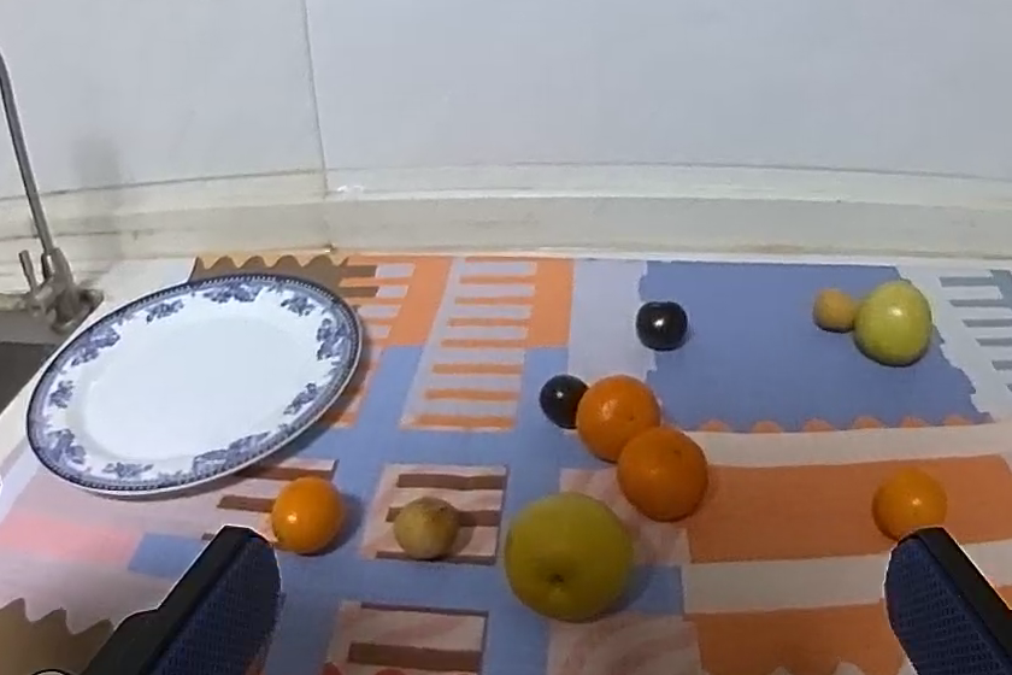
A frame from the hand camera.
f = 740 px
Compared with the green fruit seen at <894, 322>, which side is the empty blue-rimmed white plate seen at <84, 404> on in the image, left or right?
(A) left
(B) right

(A) left

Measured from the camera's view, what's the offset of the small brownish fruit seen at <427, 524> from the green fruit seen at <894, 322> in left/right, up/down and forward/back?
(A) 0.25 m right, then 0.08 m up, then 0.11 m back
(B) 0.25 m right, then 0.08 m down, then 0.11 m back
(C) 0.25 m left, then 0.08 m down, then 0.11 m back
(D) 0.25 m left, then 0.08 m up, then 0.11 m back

(C) 0.25 m left, then 0.08 m down, then 0.11 m back

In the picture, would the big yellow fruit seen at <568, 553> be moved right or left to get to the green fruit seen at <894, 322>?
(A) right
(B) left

(A) right

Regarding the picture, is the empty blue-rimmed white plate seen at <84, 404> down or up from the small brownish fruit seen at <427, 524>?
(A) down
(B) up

(B) up

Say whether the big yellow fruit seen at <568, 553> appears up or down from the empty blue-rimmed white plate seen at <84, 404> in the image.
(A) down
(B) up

(A) down

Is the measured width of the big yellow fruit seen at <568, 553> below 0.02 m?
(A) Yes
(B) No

(B) No

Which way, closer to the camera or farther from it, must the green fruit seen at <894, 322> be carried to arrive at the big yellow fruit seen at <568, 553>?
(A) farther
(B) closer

(B) closer

